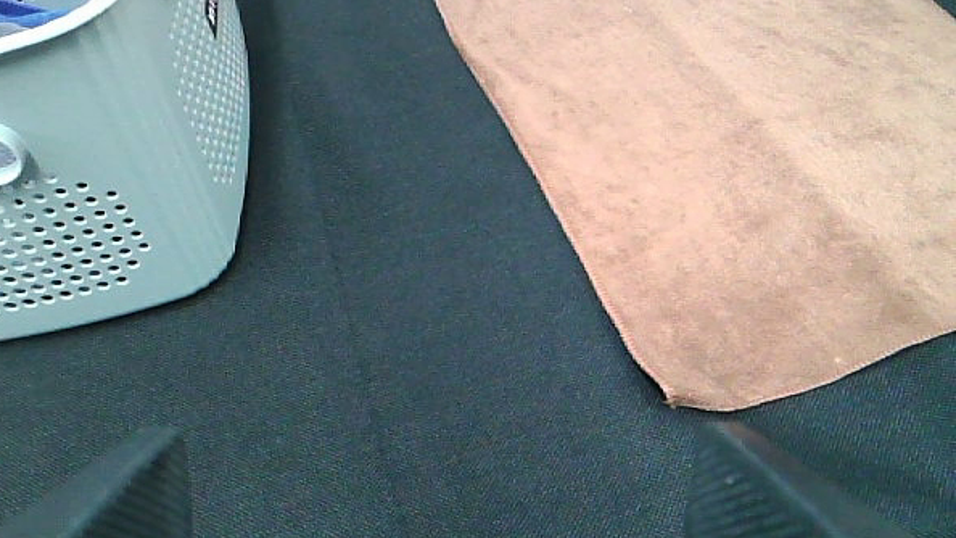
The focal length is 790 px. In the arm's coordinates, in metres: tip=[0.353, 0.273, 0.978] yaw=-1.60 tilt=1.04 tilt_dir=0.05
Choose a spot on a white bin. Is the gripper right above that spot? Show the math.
White bin: at (113, 103)
Spot straight below the gripper: below the image
Error right in the image: about -0.158 m
Error up in the image: about 0.231 m
Image right, in the arm's axes = (cos(yaw), sin(yaw)) = (cos(-1.60), sin(-1.60)) = (-0.029, -1.000)
Image up, in the arm's axes = (-sin(yaw), cos(yaw)) = (1.000, -0.029)
Move = error right * image right + error up * image up = -0.158 * (-0.029, -1.000) + 0.231 * (1.000, -0.029) = (0.236, 0.151) m
Goal = tip + move = (0.353, 0.273) + (0.236, 0.151) = (0.589, 0.424) m
Length of the move = sqrt(0.236^2 + 0.151^2) = 0.280 m
Lined up (within 0.02 m)? 0.280 >= 0.02, so no
